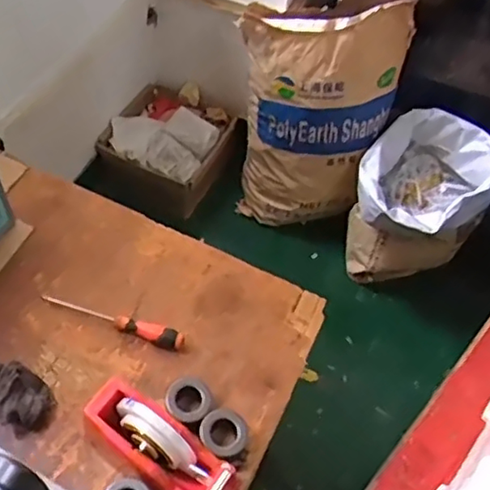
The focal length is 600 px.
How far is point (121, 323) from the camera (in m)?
0.88
